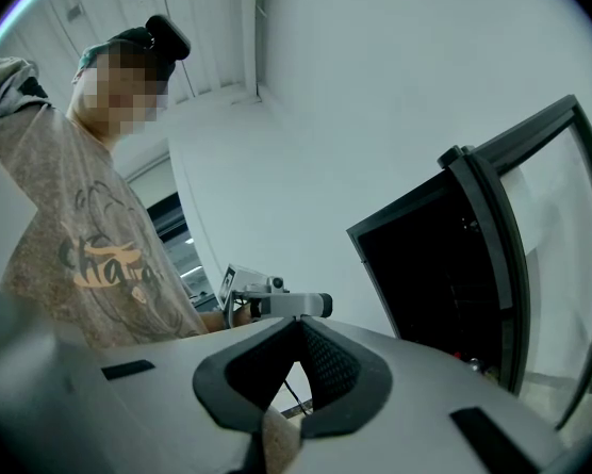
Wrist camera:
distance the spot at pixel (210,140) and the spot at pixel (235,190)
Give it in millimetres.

578 millimetres.

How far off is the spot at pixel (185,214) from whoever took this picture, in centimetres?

101 centimetres.

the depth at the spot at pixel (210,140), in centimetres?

116 centimetres.

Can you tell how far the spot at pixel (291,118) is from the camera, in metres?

1.12 metres.

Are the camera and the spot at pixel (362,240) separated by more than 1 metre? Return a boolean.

False

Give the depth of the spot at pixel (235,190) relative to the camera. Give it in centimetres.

110 centimetres.

